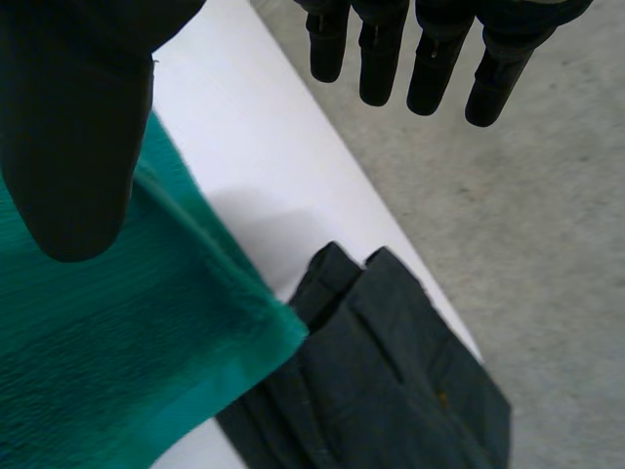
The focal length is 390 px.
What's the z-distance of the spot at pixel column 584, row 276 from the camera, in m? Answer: 0.509 meters
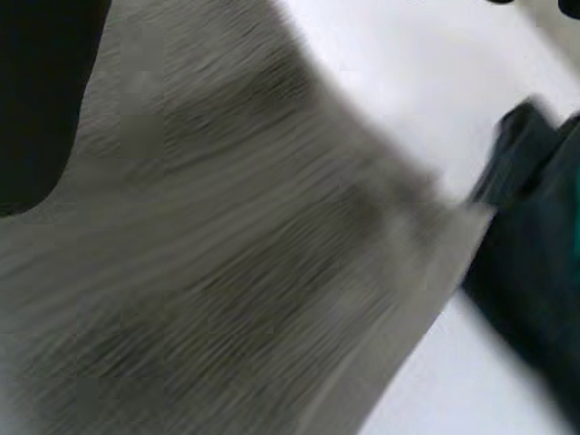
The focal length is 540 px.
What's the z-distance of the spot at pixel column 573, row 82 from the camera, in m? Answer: 0.557 meters
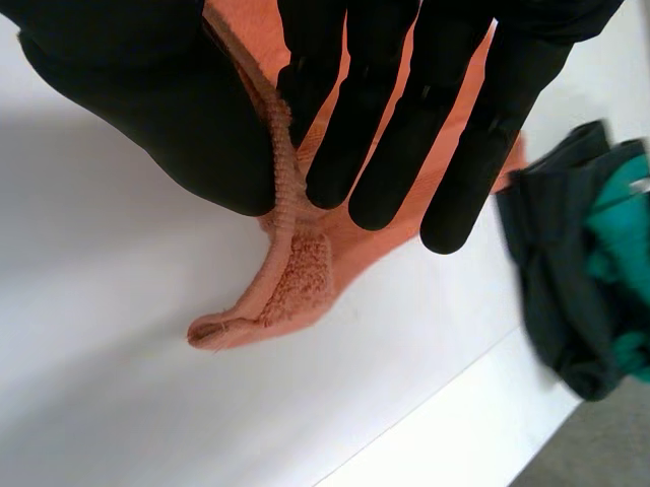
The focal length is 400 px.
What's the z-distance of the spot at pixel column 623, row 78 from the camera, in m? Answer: 0.534 meters
